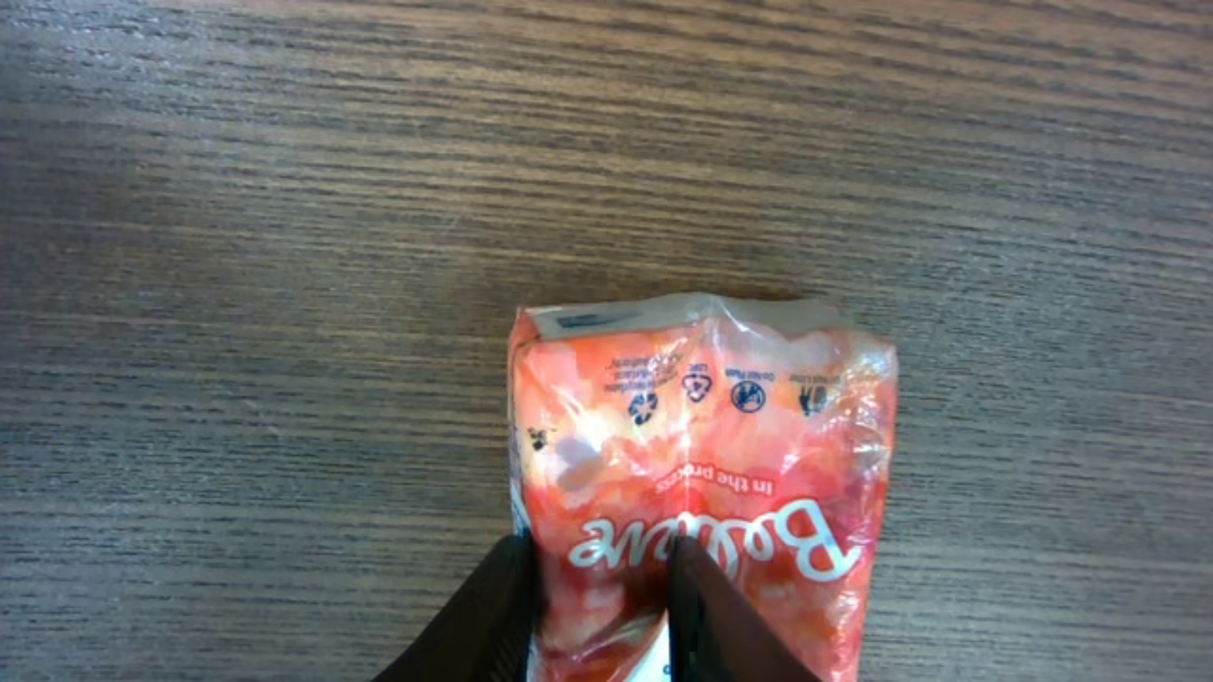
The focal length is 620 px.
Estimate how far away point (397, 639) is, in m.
0.12
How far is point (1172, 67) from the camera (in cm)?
10.0
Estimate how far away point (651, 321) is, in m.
0.09
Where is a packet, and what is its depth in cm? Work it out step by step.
Location: (706, 404)
Edge pixels: (512, 487), (886, 487)
Size in the image = 886 - 512 = 374 px
True size ~ 5.3 cm
Distance = focal length * true size / size in the image = 620 * 5.3 / 374 = 8.8 cm
